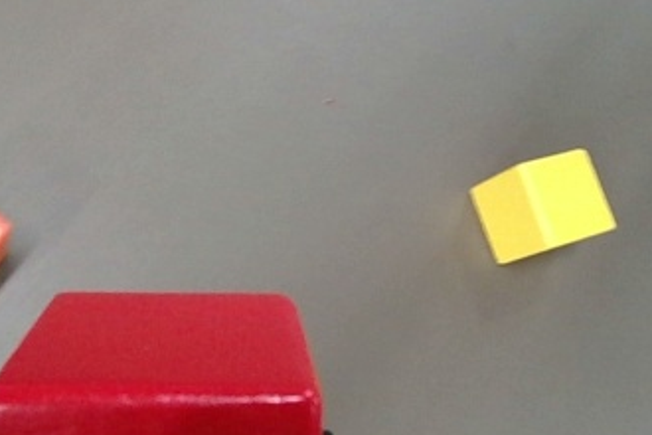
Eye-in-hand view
the yellow block at (548, 202), width
Answer in cm. Round it. Reply in plain English.

Width-wise, the yellow block at (548, 202) comes in at 5 cm.

how big is the yellow block at (548, 202) lengthwise
Answer in cm. Round it. Reply in plain English.

The estimated length of the yellow block at (548, 202) is 7 cm.

What depth would a depth sensor at the camera report for the red block at (153, 420)? Answer in cm. Round it. Reply in plain English.

Looking through the camera, the red block at (153, 420) is about 11 cm away.

